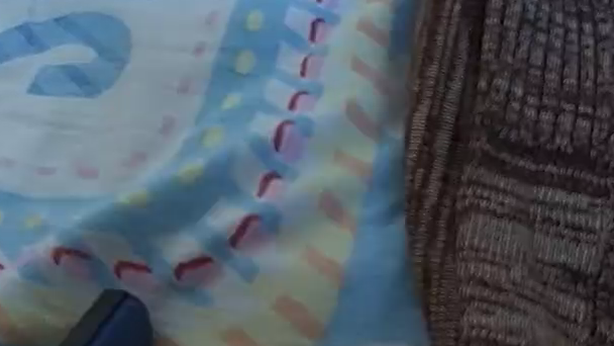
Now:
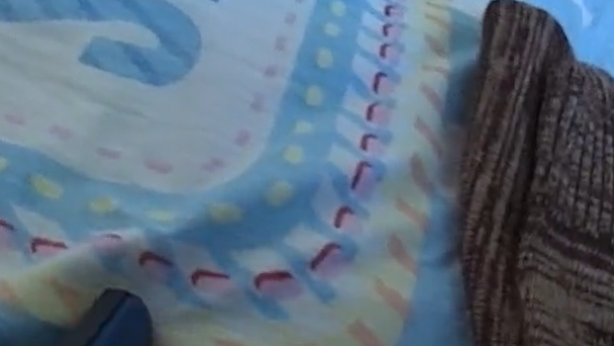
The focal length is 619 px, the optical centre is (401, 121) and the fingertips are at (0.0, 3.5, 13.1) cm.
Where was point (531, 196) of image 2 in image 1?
[472, 118]
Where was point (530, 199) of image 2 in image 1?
[471, 122]
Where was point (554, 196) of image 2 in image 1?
[500, 112]
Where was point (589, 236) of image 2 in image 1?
[560, 153]
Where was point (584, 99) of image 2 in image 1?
out of view
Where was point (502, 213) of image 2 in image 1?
[445, 145]
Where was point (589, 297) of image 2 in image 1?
[561, 232]
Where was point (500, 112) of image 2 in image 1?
[434, 29]
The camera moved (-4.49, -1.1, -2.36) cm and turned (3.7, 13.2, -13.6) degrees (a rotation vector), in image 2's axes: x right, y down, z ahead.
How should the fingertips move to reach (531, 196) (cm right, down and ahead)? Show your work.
Match in image 1: (472, 118)
Lens distortion: small
With the camera's turn undone = (472, 118) rotated by (-3.7, -13.2, 13.6) degrees = (324, 158)
Parallax in x = 324 − 531 = -207 px
Pixels from centre = 324 − 401 = -77 px
Depth = (focal length × move right − pixels from centre × move ahead) / parallax = (619 × (-4.49) − (-77) × (-2.36)) / (-207) = (-2779.31 − 181.72) / (-207) = -2961.03 / (-207) = 14.3 cm
Right of the camera = (x − centre x) × depth / focal length = (531 − 401) × 14.3 / 619 = 3.0 cm
Down from the camera = (y − centre y) × depth / focal length = (196 − 121) × 14.3 / 619 = 1.7 cm
From the fingertips = (right, down, depth) − fingertips = (3.0, 1.7, 14.3) − (0.0, 3.5, 13.1) = (3.0, -1.8, 1.2) cm
Would closing now pinch that exact spot? no
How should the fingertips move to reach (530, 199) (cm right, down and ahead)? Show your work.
Match in image 1: (471, 122)
Lens distortion: small
With the camera's turn undone = (471, 122) rotated by (-3.7, -13.2, 13.6) degrees = (322, 161)
Parallax in x = 322 − 530 = -208 px
Pixels from centre = 322 − 401 = -79 px
Depth = (focal length × move right − pixels from centre × move ahead) / parallax = (619 × (-4.49) − (-79) × (-2.36)) / (-208) = (-2779.31 − 186.44) / (-208) = -2965.75 / (-208) = 14.3 cm
Right of the camera = (x − centre x) × depth / focal length = (530 − 401) × 14.3 / 619 = 3.0 cm
Down from the camera = (y − centre y) × depth / focal length = (199 − 121) × 14.3 / 619 = 1.8 cm
From the fingertips = (right, down, depth) − fingertips = (3.0, 1.8, 14.3) − (0.0, 3.5, 13.1) = (3.0, -1.7, 1.2) cm
Would closing now pinch that exact spot? no
